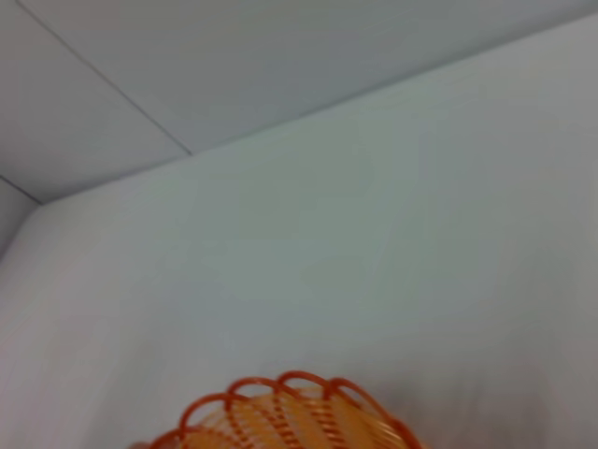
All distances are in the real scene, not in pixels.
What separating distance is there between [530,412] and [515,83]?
0.201m

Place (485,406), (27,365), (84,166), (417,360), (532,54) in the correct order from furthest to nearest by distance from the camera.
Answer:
(84,166) → (27,365) → (532,54) → (417,360) → (485,406)

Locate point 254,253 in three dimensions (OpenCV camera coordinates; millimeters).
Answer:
(-38, 20, 422)

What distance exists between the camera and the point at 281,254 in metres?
0.398

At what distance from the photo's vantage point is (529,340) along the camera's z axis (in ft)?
0.814

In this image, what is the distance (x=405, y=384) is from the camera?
274 millimetres

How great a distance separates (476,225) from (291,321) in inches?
4.97

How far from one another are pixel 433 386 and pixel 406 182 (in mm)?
137

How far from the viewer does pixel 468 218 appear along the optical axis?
1.011 feet

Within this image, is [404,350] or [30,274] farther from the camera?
[30,274]

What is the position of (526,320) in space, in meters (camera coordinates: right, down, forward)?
(0.099, 0.042, 0.254)

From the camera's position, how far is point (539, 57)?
34.5 centimetres

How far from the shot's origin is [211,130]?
55.0 cm

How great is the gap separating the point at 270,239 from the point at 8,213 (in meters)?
0.623

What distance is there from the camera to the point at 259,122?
0.514m

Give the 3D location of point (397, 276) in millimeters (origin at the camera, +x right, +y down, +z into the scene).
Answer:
(52, 28, 318)

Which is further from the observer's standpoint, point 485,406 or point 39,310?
point 39,310

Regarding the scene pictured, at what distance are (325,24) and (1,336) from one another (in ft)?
1.720

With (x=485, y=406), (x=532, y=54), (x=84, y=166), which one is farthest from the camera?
(x=84, y=166)

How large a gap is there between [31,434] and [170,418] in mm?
186

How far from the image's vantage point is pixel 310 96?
464 millimetres

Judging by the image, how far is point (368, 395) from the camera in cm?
28.5

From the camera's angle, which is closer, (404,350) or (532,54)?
(404,350)
